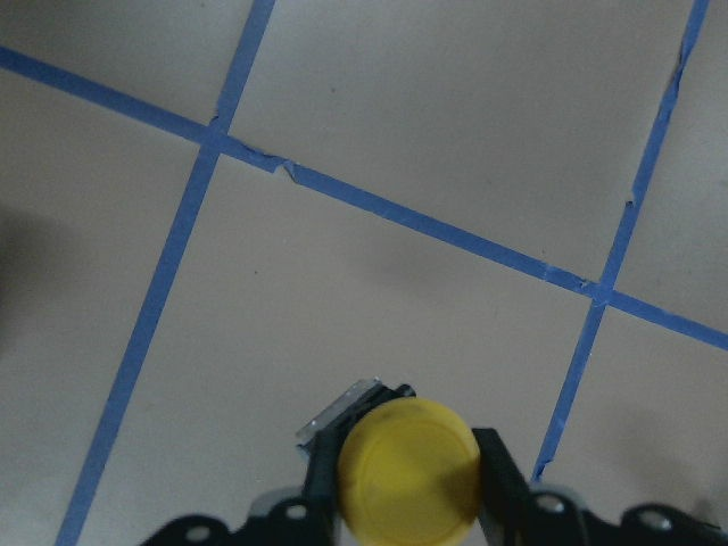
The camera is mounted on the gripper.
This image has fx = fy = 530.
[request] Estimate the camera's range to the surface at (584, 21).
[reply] 12 inches
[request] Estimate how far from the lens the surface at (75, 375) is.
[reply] 10 inches
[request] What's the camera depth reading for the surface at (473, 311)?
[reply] 12 inches
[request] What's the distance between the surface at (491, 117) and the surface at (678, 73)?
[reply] 5 inches
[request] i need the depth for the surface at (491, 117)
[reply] 12 inches
